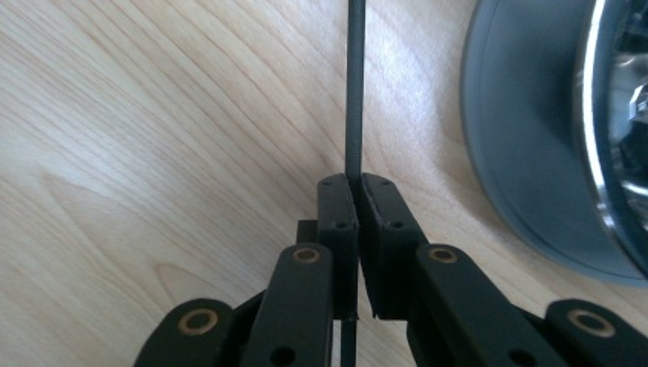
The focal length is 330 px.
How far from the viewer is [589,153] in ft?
0.254

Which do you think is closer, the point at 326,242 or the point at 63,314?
the point at 326,242

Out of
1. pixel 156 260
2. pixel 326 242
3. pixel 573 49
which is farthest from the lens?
pixel 156 260

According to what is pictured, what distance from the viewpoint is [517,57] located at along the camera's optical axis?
11.8 cm

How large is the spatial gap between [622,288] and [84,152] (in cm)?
22.5

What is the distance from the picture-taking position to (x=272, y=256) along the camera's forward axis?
0.448ft

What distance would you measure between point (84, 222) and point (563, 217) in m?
0.191

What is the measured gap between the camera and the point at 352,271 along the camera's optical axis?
7.7 centimetres

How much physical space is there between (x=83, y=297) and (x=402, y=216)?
0.143 m

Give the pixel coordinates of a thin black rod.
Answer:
(353, 92)

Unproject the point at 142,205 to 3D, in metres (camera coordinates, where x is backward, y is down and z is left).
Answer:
(-0.134, 0.009, 0.073)

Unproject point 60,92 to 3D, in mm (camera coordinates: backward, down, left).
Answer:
(-127, -35, 101)

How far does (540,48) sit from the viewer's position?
0.384ft

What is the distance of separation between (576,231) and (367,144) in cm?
8.9

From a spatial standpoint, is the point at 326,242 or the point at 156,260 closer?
the point at 326,242

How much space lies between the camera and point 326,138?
5.03 inches

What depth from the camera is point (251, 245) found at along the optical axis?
0.136 meters

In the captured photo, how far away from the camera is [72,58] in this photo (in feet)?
0.409
